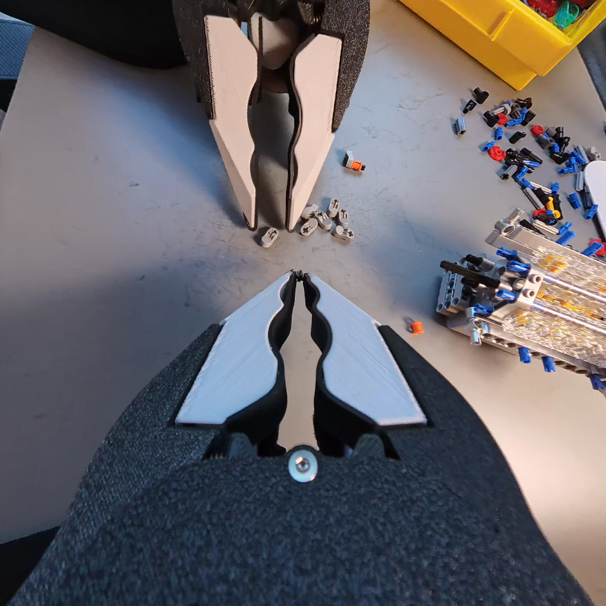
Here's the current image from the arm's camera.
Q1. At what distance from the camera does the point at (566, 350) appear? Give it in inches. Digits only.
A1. 5.7

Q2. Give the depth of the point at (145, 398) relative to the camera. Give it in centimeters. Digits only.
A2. 6.9

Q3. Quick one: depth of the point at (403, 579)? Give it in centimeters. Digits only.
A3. 3.9

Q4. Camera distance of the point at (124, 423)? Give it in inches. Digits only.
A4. 2.5

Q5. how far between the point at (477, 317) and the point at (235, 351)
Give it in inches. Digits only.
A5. 5.7

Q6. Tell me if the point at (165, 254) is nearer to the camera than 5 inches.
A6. No

